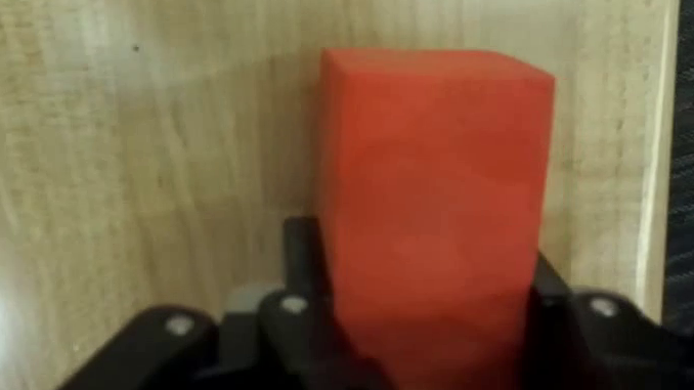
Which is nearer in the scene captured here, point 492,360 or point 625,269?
point 492,360

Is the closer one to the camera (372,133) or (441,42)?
(372,133)

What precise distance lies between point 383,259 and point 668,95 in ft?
0.303

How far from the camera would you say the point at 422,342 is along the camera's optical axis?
0.474 feet

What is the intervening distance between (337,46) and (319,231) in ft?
0.148

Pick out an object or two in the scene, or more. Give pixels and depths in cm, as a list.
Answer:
- tabletop (74, 125): 16.8 cm
- red bar (436, 156): 13.5 cm

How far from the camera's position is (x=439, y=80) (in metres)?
0.132

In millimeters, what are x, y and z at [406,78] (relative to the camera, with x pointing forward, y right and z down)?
(132, 10, -20)

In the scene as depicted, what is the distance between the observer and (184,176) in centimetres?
17.5

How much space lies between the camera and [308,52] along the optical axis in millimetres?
173

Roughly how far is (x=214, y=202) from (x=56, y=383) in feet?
0.200

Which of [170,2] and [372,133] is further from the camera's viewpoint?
[170,2]

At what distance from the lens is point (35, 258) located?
173mm

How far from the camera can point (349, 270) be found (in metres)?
0.139

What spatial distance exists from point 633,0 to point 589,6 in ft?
0.033

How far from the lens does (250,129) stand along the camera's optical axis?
0.175 m

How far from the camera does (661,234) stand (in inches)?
7.77

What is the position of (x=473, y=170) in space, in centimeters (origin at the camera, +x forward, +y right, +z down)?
(13.7, 2.2, -0.4)
